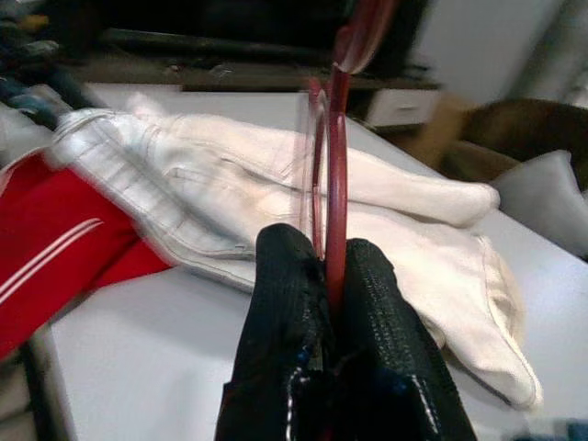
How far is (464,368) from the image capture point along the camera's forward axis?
0.358 m

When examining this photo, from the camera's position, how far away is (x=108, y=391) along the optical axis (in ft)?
0.866

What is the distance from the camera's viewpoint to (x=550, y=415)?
0.340m

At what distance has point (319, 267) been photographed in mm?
75

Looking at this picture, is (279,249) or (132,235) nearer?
(279,249)

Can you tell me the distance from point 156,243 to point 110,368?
11.5 centimetres

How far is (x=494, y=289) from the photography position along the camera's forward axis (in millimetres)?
417

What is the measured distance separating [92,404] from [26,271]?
11.8 centimetres

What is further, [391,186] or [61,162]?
[391,186]

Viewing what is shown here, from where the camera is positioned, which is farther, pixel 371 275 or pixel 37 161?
pixel 37 161

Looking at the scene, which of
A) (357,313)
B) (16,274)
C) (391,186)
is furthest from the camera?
(391,186)

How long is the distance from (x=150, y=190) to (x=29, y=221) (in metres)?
0.102

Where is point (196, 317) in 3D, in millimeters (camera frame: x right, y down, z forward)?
(-90, 88, 331)

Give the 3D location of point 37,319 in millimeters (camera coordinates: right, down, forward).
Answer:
(-202, 78, 287)

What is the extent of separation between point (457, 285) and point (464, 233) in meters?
0.092

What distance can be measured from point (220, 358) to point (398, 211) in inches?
10.26

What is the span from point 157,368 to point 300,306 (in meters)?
0.268

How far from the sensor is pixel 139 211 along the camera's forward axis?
33.5 cm

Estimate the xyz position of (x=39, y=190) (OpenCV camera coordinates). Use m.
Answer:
(-0.232, -0.025, 0.330)

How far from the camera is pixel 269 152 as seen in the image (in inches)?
16.38

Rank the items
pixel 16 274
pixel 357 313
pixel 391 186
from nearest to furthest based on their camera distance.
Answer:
pixel 357 313 < pixel 16 274 < pixel 391 186

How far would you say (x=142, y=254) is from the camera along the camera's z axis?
0.355 m

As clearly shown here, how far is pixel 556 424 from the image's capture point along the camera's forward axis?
334mm
